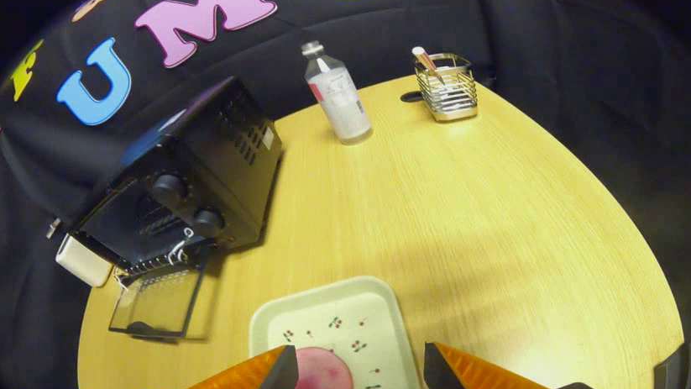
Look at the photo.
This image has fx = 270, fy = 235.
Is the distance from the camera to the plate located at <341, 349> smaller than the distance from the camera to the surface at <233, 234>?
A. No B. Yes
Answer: B. Yes
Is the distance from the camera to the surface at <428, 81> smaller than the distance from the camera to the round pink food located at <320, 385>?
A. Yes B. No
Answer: B. No
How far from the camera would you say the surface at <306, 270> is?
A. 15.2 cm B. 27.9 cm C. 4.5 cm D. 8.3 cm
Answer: B. 27.9 cm
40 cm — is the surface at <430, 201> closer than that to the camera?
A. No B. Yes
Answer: B. Yes
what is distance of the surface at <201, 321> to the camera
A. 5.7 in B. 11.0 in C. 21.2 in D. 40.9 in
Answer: B. 11.0 in
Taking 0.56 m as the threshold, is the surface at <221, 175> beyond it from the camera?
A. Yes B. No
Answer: B. No
